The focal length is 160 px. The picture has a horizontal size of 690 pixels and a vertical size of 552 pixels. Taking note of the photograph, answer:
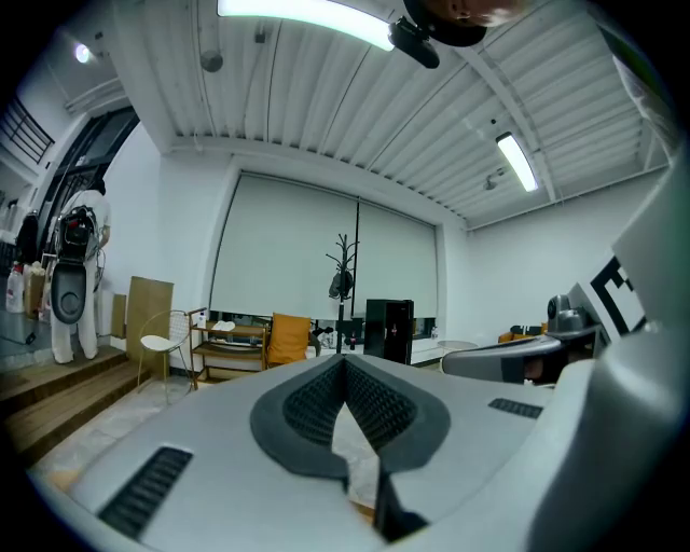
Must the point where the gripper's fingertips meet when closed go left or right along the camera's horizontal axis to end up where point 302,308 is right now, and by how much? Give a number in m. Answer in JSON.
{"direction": "left", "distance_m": 0.515}

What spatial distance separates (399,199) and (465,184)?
3.893 feet

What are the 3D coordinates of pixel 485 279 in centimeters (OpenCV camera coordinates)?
(306.2, 9.4, 290.3)

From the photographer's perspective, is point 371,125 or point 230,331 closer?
point 230,331

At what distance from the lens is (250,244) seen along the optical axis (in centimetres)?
178.2

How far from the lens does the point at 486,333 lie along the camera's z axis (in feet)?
8.838

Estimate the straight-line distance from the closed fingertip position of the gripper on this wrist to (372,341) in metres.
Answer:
1.857

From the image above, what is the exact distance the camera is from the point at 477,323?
2914 mm

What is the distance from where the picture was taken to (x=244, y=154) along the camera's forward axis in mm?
1609

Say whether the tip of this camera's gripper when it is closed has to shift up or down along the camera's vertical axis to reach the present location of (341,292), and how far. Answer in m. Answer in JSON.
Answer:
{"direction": "down", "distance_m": 0.128}

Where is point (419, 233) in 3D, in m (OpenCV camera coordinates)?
(1.429, -0.797, 2.884)

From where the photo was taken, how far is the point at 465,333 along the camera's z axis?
2835 millimetres

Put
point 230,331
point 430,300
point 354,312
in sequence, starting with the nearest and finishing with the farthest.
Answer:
point 230,331
point 354,312
point 430,300

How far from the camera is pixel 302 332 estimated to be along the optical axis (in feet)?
5.199

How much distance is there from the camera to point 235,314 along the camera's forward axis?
1.683 m

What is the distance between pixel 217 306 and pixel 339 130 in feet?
8.194

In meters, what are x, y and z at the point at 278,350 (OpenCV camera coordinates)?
(-0.603, 0.695, 1.369)

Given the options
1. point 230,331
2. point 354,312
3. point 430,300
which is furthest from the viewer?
point 430,300

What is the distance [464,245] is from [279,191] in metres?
3.780

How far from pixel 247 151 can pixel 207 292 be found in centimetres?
175.9

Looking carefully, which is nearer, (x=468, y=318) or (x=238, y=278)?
(x=238, y=278)

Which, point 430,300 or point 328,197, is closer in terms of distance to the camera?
point 328,197

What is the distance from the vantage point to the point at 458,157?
165.6cm

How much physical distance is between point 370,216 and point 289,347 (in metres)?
2.150

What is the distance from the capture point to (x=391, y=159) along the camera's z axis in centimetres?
194.7

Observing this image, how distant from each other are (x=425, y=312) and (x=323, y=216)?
2.319 meters

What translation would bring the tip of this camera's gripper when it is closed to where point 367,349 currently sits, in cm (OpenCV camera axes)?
(26.6, 84.6, 175.3)
